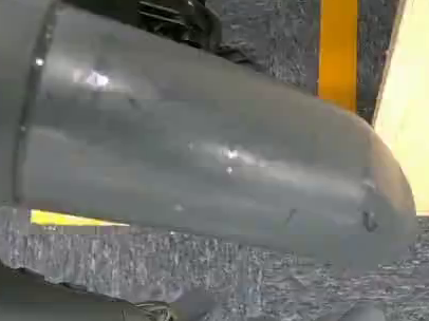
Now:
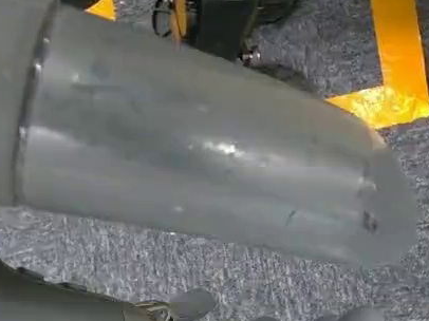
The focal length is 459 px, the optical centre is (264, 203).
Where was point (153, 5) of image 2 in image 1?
hidden
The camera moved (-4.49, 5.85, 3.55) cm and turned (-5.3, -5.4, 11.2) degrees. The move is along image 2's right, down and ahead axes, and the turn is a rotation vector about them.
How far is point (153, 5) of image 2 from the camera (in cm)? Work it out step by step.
Match in image 1: hidden, so can't triangulate
Depth by eye ≈ 79.8 cm
